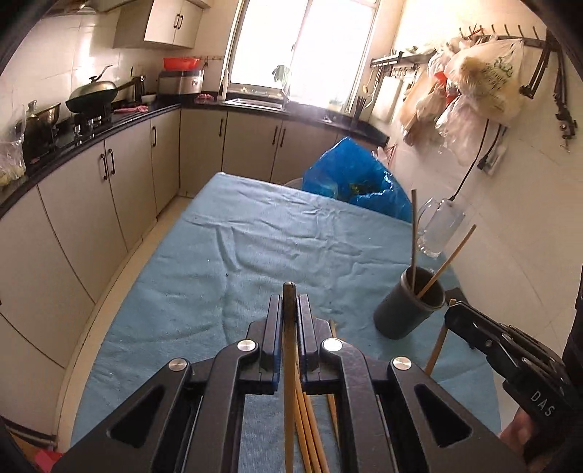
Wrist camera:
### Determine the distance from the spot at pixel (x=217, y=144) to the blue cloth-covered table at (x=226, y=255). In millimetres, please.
They're about 1317 millimeters apart.

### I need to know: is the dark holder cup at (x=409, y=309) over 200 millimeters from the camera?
yes

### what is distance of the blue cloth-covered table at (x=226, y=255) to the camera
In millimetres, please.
Roughly 374 millimeters.

